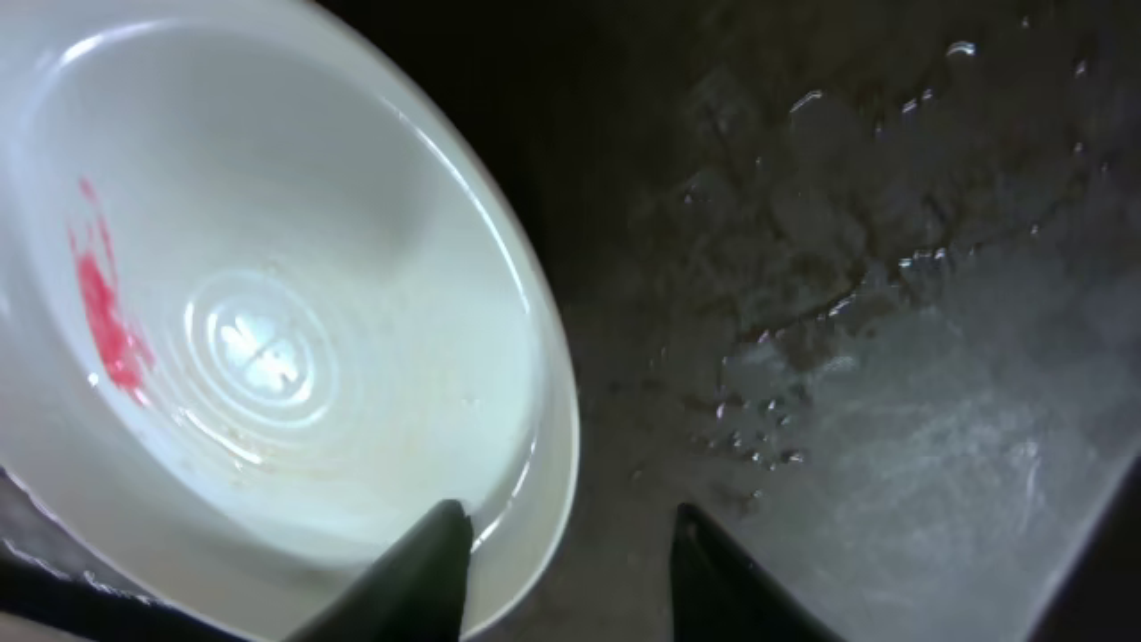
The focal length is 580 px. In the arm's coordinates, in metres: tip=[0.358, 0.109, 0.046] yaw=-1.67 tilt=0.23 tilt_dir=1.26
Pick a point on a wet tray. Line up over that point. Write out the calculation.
Wet tray: at (894, 357)
Where the gripper would land: (612, 388)
Gap right in the picture ≈ 0.060 m
Gap up in the picture ≈ 0.015 m
Picture right, in the arm's axes = (cos(yaw), sin(yaw)) = (cos(-1.67), sin(-1.67)) = (-0.099, -0.995)
Picture up, in the arm's axes = (-sin(yaw), cos(yaw)) = (0.995, -0.099)
Move = gap right × picture right + gap up × picture up = 0.060 × (-0.099, -0.995) + 0.015 × (0.995, -0.099) = (0.009, -0.061) m
New position = tip + move = (0.358, 0.109) + (0.009, -0.061) = (0.367, 0.048) m
Length of the move = √(0.009² + (-0.061)²) = 0.062 m
Lined up before moving (within 0.02 m)? 0.062 ≥ 0.02, so no
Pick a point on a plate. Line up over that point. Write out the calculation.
Plate: at (268, 321)
Where the gripper would land: (612, 388)
Gap right in the picture ≈ -0.092 m
Gap up in the picture ≈ 0.010 m
Picture right, in the arm's axes = (cos(yaw), sin(yaw)) = (cos(-1.67), sin(-1.67)) = (-0.099, -0.995)
Picture up, in the arm's axes = (-sin(yaw), cos(yaw)) = (0.995, -0.099)
Move = gap right × picture right + gap up × picture up = -0.092 × (-0.099, -0.995) + 0.010 × (0.995, -0.099) = (0.019, 0.091) m
New position = tip + move = (0.358, 0.109) + (0.019, 0.091) = (0.377, 0.200) m
Length of the move = √(0.019² + 0.091²) = 0.093 m
Lined up before moving (within 0.02 m)? 0.093 ≥ 0.02, so no
